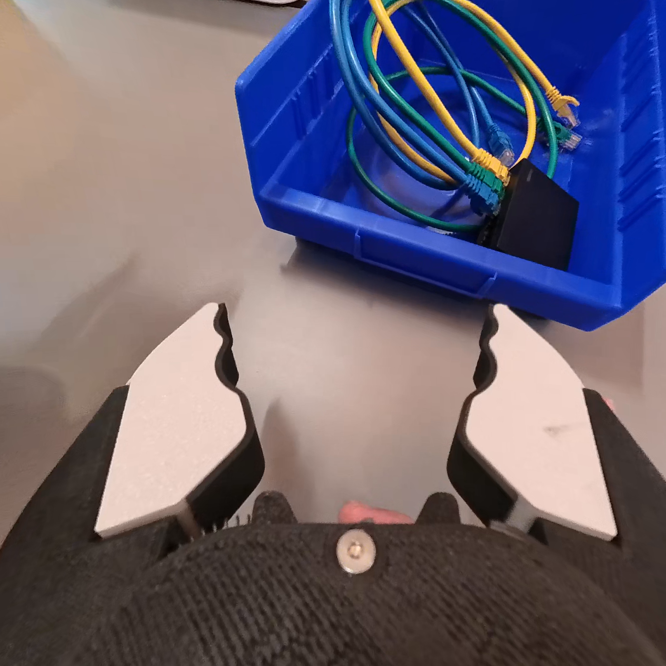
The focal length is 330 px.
Determine whether the blue bin near <466, 279> is positioned farther from the camera than point <86, 445>. Answer in JSON.
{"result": true}
For the log: distance between the blue bin near <466, 279> and the black switch near <535, 214> (cm)? Answer in JSON.
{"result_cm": 7.2}
Guess how far the black switch near <535, 214> is from the lens. Give it in cm. Answer in JSON.
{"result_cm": 19.7}
How far does point <381, 274> sit from point <296, 215> (cm)? Answer in JSON.
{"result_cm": 7.2}
